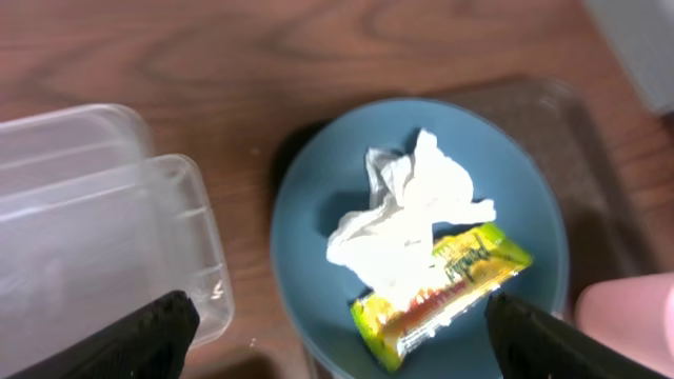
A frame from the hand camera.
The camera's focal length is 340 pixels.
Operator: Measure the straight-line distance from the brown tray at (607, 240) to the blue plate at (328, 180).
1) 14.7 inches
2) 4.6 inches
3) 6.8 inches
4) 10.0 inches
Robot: 4
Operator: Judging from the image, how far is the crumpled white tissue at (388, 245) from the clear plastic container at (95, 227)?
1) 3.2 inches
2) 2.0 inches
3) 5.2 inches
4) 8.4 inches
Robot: 4
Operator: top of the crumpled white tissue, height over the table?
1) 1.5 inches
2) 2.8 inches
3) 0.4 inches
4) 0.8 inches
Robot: 1
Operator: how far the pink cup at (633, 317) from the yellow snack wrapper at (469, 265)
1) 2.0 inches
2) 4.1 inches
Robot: 2
